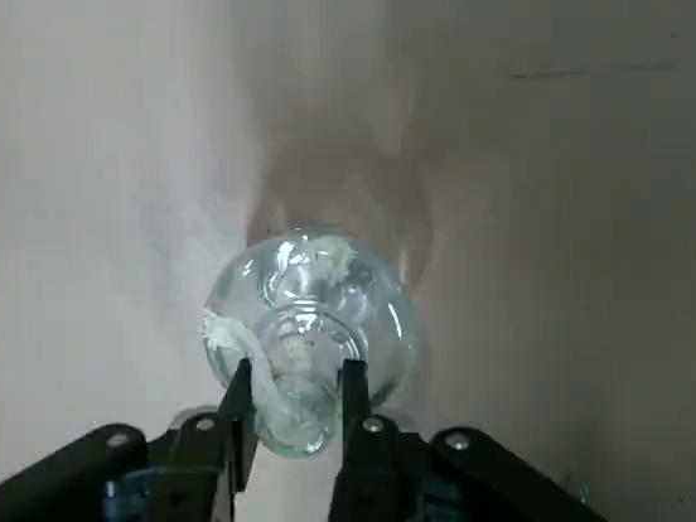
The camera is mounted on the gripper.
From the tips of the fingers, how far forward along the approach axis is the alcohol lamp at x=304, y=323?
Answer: 1.1 centimeters
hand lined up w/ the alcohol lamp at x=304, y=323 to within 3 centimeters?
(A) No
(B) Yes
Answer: B
